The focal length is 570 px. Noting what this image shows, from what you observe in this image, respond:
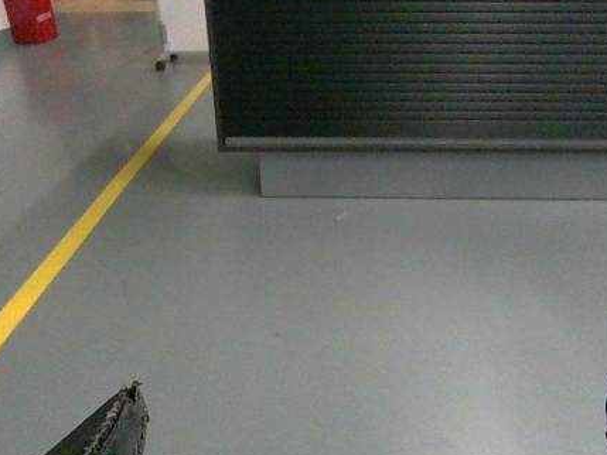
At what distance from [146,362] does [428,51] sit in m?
0.91

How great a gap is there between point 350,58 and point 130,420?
1.33m

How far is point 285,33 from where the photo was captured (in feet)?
4.36

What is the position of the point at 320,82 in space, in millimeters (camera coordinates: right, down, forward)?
(42, -340, 1369)

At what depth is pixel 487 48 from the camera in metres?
1.31

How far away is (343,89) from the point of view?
1.37 meters

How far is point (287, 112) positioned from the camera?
1.40m

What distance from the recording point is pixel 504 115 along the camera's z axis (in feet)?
4.50

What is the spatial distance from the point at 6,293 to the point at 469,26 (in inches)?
45.33

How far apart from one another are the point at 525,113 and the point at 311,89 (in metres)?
0.51

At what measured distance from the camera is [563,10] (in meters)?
1.27

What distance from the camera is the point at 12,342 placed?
3.402 ft

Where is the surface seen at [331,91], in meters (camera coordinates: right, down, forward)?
(0.069, -0.323, 1.376)

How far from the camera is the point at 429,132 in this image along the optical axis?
4.584 feet

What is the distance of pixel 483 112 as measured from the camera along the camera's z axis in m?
1.37

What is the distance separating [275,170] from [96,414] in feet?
4.74

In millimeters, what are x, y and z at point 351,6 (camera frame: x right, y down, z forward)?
(108, -490, 1296)
